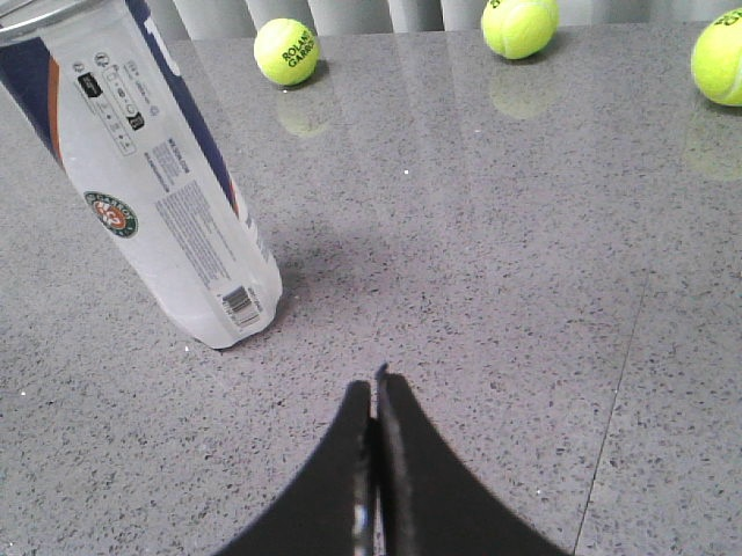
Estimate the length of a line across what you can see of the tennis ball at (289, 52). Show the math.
Physical span ≈ 6.6 cm
Endpoints: (254, 52), (318, 52)
Apparent span = 318 − 254 = 64 px
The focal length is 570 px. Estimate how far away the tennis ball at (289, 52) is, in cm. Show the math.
Distance = focal length × physical span / apparent span = 570 × 6.6 / 64 = 58.8 cm
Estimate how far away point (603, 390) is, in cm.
26.3
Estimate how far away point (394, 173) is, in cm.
44.4
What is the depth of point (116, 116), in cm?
24.0
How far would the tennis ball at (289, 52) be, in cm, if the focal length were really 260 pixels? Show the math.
Distance = focal length × physical span / apparent span = 260 × 6.6 / 64 = 26.8 cm
